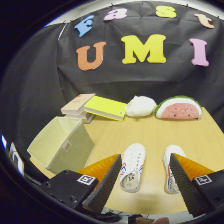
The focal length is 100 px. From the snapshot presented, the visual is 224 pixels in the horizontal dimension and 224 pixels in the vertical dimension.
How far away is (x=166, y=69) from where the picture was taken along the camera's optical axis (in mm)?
629

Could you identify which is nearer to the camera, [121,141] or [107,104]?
[121,141]

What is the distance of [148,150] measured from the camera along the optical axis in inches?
14.16

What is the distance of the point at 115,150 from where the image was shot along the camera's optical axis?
0.409 metres

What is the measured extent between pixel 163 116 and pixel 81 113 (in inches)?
20.05

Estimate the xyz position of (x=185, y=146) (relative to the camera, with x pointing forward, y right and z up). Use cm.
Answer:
(30.8, 28.9, -16.9)

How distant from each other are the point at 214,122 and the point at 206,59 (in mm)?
624

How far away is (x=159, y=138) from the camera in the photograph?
1.328ft

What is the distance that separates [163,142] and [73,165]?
40.2cm

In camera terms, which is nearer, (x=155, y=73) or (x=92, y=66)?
(x=155, y=73)

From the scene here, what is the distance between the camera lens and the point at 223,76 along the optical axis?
0.396m

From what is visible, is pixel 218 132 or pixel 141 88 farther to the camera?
pixel 141 88

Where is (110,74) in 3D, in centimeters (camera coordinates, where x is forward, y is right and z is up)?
(82.3, -3.6, 36.8)

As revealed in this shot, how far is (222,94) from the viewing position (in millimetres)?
474

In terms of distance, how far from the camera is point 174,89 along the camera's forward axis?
2.226ft

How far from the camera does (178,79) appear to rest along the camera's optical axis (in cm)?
62.7

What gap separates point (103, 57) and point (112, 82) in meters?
0.279
